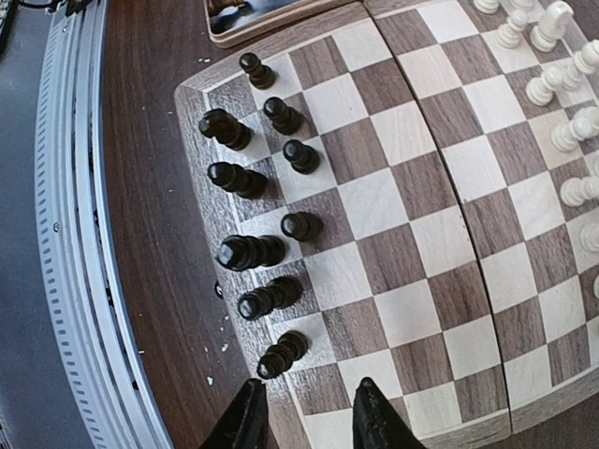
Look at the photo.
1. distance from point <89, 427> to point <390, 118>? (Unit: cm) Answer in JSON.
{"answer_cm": 40.8}
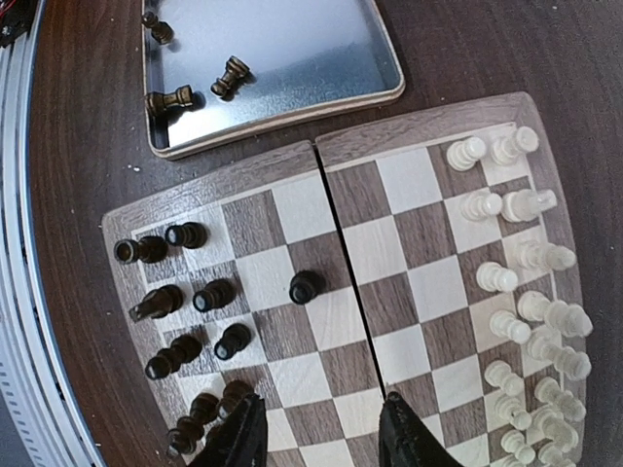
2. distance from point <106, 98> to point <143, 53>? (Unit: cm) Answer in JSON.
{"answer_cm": 5.1}
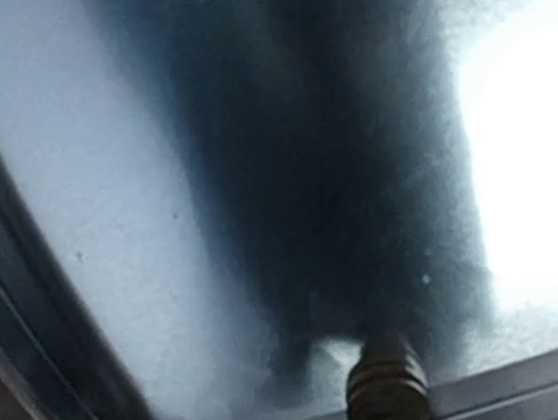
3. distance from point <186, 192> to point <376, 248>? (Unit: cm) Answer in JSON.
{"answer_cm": 3.1}
